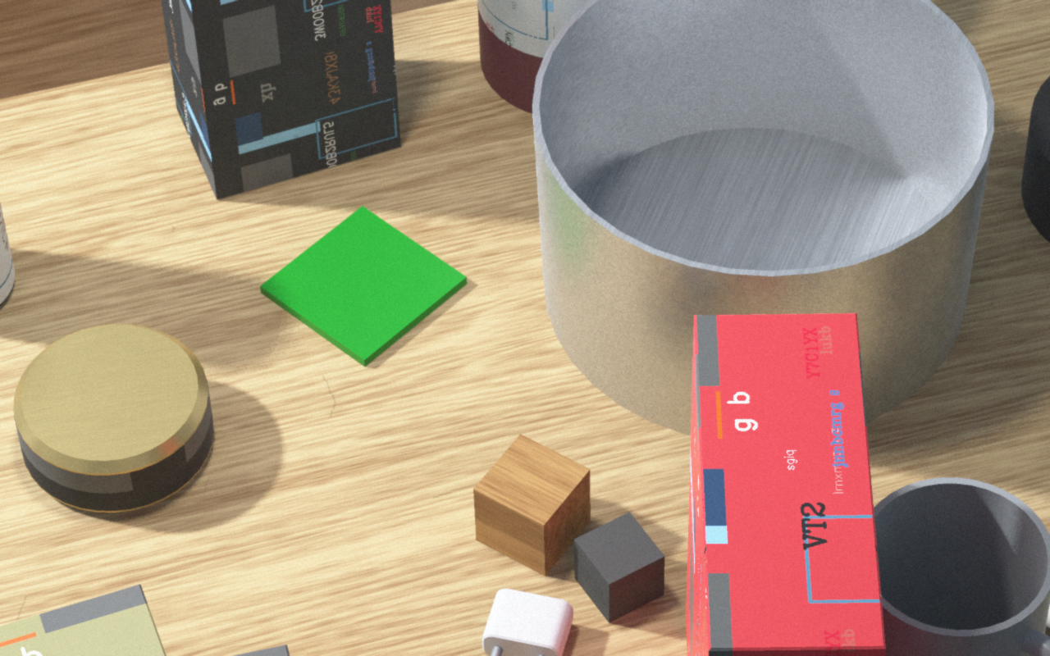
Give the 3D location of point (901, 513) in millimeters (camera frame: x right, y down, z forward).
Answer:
(151, 74, 1328)

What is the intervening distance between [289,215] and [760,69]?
0.760 ft

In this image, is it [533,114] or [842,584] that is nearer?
[842,584]

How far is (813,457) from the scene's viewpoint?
120.7 cm

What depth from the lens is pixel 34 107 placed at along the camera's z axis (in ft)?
5.288

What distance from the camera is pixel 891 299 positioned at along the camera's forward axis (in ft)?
4.630

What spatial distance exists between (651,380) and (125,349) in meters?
0.232

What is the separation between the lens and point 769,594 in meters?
1.168

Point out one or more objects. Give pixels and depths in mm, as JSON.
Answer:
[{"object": "block", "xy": [619, 567], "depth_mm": 1389}, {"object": "cube", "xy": [532, 504], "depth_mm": 1401}]

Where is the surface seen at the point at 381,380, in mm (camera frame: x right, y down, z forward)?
(-64, 23, 1494)

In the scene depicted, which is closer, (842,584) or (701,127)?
(842,584)

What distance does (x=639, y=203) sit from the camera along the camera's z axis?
1.556 metres

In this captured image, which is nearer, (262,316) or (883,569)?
(883,569)

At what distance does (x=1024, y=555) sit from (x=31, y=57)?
1.616 meters

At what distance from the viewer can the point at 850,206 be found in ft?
5.093

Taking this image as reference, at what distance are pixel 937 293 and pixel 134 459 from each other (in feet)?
1.158

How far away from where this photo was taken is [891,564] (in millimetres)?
1351

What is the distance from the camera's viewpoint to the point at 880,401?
1.466 m
